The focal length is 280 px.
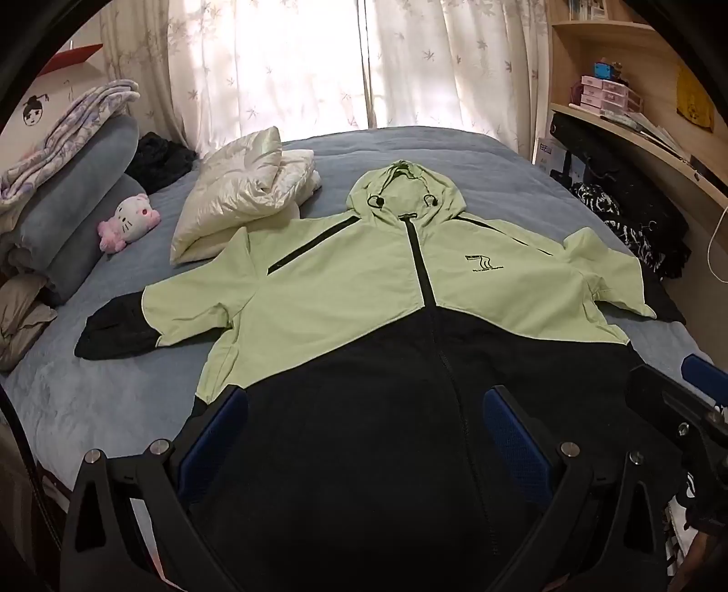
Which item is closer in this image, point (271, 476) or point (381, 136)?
point (271, 476)

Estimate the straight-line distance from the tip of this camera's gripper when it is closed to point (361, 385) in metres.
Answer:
0.141

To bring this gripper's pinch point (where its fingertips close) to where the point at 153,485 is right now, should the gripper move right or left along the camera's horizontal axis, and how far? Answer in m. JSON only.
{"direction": "left", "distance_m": 0.054}

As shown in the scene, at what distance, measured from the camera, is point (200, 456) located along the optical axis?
6.6cm

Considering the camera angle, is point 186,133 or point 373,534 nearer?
point 373,534

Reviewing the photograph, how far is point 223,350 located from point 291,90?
4.207 ft

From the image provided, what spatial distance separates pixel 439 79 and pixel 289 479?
1.460m

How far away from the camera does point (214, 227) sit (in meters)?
0.440

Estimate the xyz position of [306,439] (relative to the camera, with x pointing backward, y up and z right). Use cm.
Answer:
(-22.7, -11.6, -5.0)

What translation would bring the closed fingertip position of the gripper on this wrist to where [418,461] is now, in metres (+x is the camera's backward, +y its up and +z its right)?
(-0.073, -0.092, 0.047)

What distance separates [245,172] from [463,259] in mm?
420

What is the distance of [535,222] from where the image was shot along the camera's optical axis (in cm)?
48.2

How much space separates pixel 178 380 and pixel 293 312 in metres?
0.178

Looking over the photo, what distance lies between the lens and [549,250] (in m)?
0.400

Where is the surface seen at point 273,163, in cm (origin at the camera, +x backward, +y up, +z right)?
(-46.6, 28.1, -17.2)

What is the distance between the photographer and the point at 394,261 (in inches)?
16.15

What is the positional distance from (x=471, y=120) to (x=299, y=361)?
1388 mm

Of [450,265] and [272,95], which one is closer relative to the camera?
[450,265]

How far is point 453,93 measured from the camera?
0.964 meters

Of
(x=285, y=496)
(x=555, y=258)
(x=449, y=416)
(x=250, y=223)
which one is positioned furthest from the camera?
(x=250, y=223)

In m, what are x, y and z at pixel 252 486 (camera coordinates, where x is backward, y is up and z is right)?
(-0.193, -0.154, -0.096)

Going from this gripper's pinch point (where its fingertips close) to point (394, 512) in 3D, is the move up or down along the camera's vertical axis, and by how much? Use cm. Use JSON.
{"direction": "down", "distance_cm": 12.1}

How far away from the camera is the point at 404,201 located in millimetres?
533

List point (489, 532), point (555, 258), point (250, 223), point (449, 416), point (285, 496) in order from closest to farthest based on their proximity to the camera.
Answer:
1. point (489, 532)
2. point (285, 496)
3. point (449, 416)
4. point (555, 258)
5. point (250, 223)

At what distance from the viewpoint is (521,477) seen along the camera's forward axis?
69 mm

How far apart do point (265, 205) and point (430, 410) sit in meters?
0.397

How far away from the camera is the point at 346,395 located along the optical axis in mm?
258
